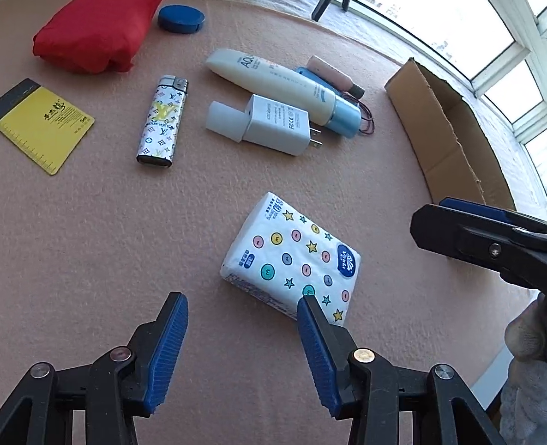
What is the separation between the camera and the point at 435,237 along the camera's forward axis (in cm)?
10.9

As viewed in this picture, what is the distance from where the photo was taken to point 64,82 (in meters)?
0.150

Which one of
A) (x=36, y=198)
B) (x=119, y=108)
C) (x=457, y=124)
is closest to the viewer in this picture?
(x=36, y=198)

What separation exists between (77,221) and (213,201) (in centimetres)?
8.2

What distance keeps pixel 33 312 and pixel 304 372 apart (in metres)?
0.155

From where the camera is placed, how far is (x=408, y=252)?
0.231 metres

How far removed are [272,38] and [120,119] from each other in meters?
0.213

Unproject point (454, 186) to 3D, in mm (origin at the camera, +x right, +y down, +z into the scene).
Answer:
(191, -37, 252)

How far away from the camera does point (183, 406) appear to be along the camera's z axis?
0.116 meters

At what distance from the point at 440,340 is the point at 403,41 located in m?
0.702

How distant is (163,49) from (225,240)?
181mm

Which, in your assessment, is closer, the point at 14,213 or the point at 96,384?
the point at 96,384

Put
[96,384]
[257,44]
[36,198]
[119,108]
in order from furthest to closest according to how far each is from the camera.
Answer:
1. [257,44]
2. [119,108]
3. [36,198]
4. [96,384]

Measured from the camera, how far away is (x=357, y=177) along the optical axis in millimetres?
236

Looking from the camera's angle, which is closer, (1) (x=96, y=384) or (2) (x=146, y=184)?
(1) (x=96, y=384)

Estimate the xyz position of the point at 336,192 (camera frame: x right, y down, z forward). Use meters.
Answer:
(0.049, -0.023, 0.217)

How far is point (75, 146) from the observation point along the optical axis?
0.460 feet

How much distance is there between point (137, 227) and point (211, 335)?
0.071 m

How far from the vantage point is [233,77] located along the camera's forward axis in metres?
0.202

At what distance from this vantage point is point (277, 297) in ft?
0.452

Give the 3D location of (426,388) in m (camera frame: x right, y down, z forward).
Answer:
(0.046, 0.048, 0.064)

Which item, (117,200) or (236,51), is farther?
(236,51)

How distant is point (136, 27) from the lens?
15.6 cm
